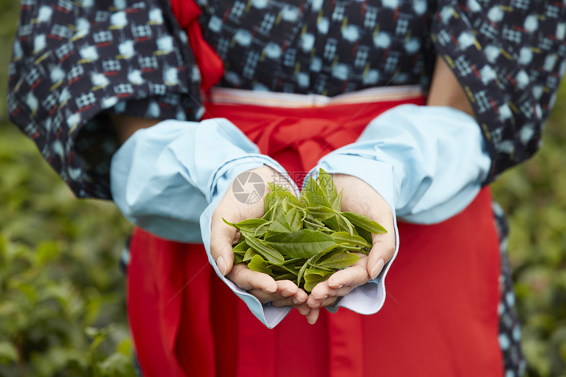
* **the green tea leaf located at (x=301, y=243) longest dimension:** 7.0 cm.
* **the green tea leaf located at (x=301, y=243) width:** 2.1 cm.
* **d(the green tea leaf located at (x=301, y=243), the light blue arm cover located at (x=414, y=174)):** 14.1 cm.
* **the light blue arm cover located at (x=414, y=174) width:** 11.7 cm.
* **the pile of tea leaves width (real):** 12.1 cm.
